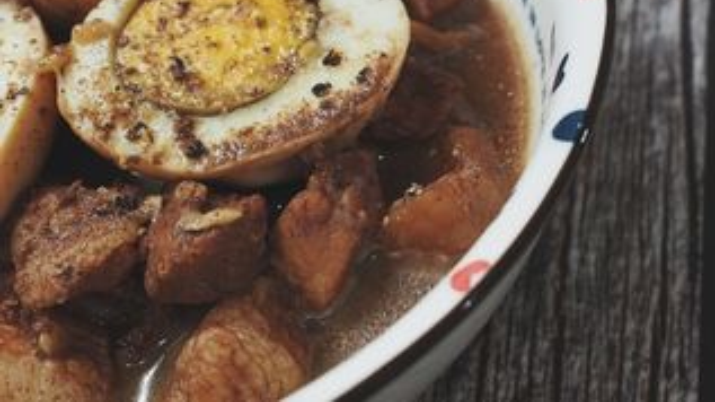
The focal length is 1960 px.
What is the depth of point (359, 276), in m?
0.288
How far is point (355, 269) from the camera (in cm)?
28.8
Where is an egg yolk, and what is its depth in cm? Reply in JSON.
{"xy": [219, 32], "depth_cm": 29.7}
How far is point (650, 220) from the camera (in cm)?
32.1
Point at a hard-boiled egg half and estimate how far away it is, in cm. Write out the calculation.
Pixel: (235, 57)
Endpoints: (59, 102), (407, 16)
Apparent size = √((407 - 59)² + (102 - 16)²) = 358 px
Actual size ≈ 5.4 cm
Distance from the camera = focal length · actual size / apparent size = 1960 · 5.4 / 358 = 29.6 cm
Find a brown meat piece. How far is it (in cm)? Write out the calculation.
Pixel: (328, 226)
Endpoints: (303, 299), (362, 152)
Apparent size = √((362 - 303)² + (299 - 152)²) = 158 px
Actual size ≈ 2.3 cm
Distance from the camera = focal length · actual size / apparent size = 1960 · 2.3 / 158 = 28.5 cm
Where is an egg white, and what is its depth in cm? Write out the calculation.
Pixel: (258, 120)
Endpoints: (68, 120), (407, 35)
Apparent size = √((407 - 68)² + (120 - 35)²) = 349 px
Actual size ≈ 5.1 cm
Distance from the camera = focal length · actual size / apparent size = 1960 · 5.1 / 349 = 28.6 cm
